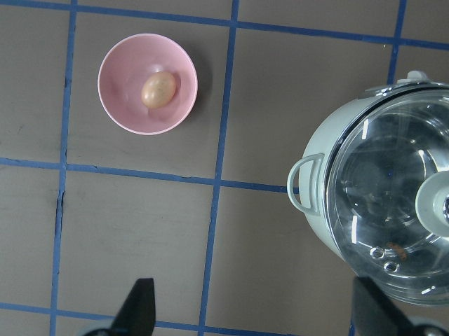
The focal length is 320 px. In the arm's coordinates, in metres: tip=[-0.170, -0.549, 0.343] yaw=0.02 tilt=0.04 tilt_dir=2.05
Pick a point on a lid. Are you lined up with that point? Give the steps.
Lid: at (393, 196)
Spot straight below the gripper: (238, 191)
Gap right in the picture ≈ 0.211 m
Gap up in the picture ≈ -0.001 m
Picture right, in the arm's axes = (cos(yaw), sin(yaw)) = (cos(0.02), sin(0.02)) = (1.000, 0.020)
Picture up, in the arm's axes = (-sin(yaw), cos(yaw)) = (-0.020, 1.000)
Move = gap right × picture right + gap up × picture up = 0.211 × (1.000, 0.020) + (-0.001) × (-0.020, 1.000) = (0.211, 0.003) m
New position = tip + move = (-0.170, -0.549) + (0.211, 0.003) = (0.041, -0.546) m
Length of the move = √(0.211² + 0.003²) = 0.211 m
Lined up (within 0.02 m)? 0.211 ≥ 0.02, so no
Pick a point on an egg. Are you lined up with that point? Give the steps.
Egg: at (158, 89)
Spot straight below the gripper: (238, 191)
Gap right in the picture ≈ -0.113 m
Gap up in the picture ≈ 0.150 m
Picture right, in the arm's axes = (cos(yaw), sin(yaw)) = (cos(0.02), sin(0.02)) = (1.000, 0.020)
Picture up, in the arm's axes = (-sin(yaw), cos(yaw)) = (-0.020, 1.000)
Move = gap right × picture right + gap up × picture up = -0.113 × (1.000, 0.020) + 0.150 × (-0.020, 1.000) = (-0.116, 0.148) m
New position = tip + move = (-0.170, -0.549) + (-0.116, 0.148) = (-0.286, -0.401) m
Length of the move = √((-0.116)² + 0.148²) = 0.188 m
Lined up (within 0.02 m)? 0.188 ≥ 0.02, so no
